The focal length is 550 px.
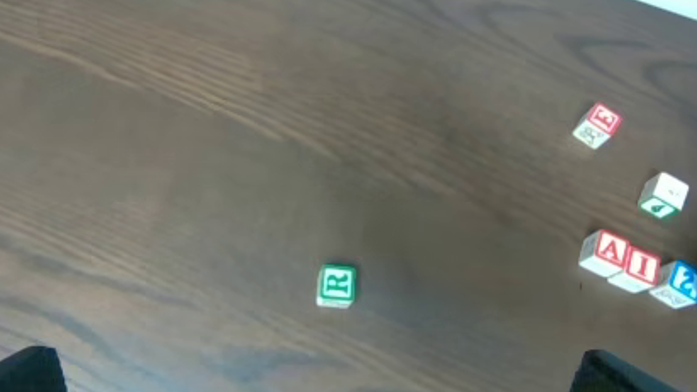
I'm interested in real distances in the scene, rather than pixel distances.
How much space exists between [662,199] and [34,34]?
0.663 m

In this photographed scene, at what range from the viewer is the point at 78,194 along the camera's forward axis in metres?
0.504

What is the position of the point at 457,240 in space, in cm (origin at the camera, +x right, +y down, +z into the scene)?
(10.3, 4.2, 53.9)

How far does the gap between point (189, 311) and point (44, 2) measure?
38.2 centimetres

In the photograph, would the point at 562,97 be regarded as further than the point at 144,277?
Yes

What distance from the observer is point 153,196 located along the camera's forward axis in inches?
20.20

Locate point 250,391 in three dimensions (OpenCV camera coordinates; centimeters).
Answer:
(-8.3, 16.4, 46.2)

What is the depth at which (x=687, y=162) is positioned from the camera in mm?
609

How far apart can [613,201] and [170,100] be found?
464mm

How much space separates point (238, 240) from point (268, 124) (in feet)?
0.411

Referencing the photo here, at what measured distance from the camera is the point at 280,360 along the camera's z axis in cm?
47.5

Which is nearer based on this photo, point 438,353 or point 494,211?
point 438,353

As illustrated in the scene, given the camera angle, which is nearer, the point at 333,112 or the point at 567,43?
the point at 333,112

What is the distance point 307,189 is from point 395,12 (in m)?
0.244

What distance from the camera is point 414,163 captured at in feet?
1.850

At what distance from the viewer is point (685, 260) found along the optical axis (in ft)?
1.854

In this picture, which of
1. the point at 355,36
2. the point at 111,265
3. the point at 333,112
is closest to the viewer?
the point at 111,265

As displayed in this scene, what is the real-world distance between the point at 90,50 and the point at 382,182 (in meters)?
0.338

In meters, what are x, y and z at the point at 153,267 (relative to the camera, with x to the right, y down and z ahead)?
(-0.177, 0.064, 0.489)

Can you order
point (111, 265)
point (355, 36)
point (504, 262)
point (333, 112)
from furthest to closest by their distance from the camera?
point (355, 36)
point (333, 112)
point (504, 262)
point (111, 265)

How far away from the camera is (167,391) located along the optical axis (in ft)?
1.486

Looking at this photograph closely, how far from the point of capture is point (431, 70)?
610 mm

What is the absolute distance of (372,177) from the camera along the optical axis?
0.552 m
